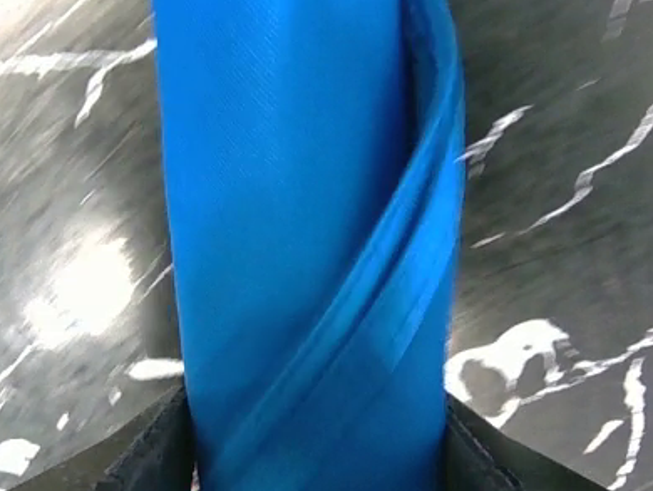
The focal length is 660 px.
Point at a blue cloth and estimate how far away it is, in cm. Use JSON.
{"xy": [310, 71], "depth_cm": 9.7}
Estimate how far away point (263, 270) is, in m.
0.106
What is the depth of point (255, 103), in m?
0.098
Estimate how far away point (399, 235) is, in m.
0.105
